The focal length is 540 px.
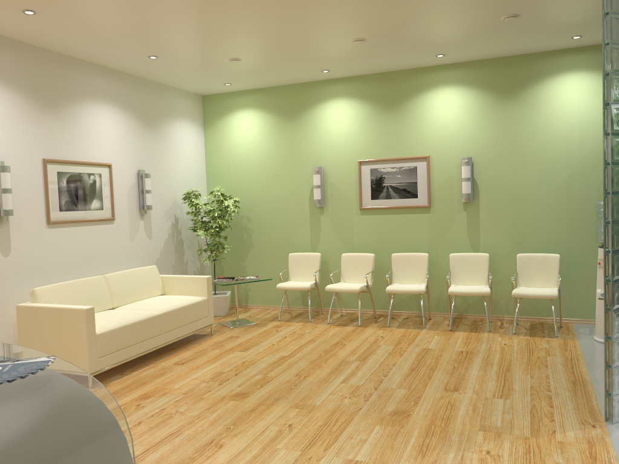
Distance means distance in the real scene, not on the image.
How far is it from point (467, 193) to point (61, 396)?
6.17m

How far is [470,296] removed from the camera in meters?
7.09

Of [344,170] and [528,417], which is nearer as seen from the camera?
[528,417]

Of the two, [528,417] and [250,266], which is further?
[250,266]

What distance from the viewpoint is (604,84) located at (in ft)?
11.9

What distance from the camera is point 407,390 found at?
4.52m

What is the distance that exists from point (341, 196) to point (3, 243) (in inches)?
168

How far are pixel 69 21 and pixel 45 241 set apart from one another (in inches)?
88.3

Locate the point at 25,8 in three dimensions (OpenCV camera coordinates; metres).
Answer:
(-2.41, -1.90, 4.55)

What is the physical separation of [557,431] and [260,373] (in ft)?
8.57

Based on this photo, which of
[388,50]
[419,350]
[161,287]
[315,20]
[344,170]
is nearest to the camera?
[315,20]

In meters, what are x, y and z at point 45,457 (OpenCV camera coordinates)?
(-0.52, 0.44, 1.05)

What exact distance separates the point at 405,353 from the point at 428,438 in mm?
1998

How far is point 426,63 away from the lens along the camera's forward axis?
274 inches

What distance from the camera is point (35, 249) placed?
555 cm

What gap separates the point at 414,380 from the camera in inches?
187

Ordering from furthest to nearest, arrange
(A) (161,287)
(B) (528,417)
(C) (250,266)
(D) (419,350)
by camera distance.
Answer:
(C) (250,266)
(A) (161,287)
(D) (419,350)
(B) (528,417)

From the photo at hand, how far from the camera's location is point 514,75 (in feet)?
22.0

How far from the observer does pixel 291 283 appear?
24.3 feet

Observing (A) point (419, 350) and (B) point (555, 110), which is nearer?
(A) point (419, 350)

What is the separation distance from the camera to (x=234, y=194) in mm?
8338

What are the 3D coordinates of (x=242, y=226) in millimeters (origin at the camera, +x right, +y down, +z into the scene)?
(-1047, -80, 8325)

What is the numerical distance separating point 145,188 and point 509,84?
4825mm
